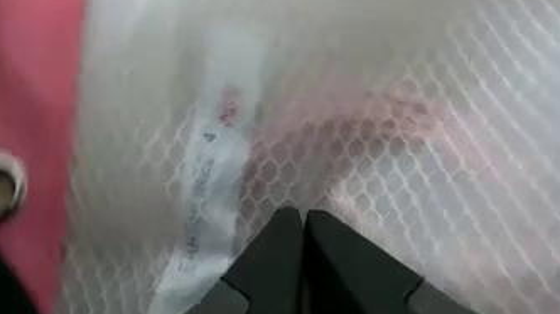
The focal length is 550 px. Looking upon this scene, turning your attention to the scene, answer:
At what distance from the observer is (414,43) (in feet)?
0.376

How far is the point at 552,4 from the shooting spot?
0.369 ft

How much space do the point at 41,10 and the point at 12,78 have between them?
0.018m

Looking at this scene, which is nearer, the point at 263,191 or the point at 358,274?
the point at 358,274

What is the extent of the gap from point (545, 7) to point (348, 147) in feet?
0.164

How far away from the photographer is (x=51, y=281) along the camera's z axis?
0.111 meters

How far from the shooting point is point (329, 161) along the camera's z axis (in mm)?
111

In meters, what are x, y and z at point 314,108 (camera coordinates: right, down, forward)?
(0.007, -0.010, 0.113)

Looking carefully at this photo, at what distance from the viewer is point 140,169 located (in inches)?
4.56

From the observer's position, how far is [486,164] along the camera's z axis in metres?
0.105

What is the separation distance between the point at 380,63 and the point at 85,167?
0.222 ft

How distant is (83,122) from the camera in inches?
4.76

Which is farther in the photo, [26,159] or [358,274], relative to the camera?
[26,159]

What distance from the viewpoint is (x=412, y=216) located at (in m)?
0.104

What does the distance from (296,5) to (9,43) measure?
0.222 ft

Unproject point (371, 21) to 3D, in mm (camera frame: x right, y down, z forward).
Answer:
(20, -29, 117)

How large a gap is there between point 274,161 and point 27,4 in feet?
0.235

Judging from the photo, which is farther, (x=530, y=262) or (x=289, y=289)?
(x=530, y=262)

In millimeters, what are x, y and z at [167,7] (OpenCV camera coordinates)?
(-26, -35, 125)

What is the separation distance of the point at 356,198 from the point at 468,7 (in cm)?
4.7

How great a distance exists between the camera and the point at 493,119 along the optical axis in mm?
107
